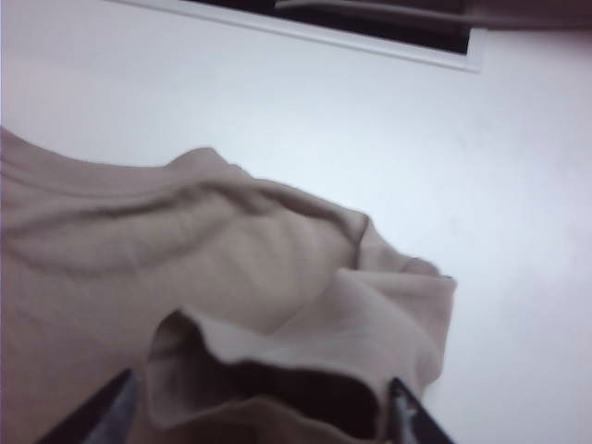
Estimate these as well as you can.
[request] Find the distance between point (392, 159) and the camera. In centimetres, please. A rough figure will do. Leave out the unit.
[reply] 31
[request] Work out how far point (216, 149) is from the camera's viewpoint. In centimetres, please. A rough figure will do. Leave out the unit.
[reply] 31
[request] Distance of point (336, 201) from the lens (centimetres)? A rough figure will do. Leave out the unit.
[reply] 30
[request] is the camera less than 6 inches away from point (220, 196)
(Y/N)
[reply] N
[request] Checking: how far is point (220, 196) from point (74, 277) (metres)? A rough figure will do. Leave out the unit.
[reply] 0.11
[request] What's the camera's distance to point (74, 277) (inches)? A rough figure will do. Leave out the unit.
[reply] 11
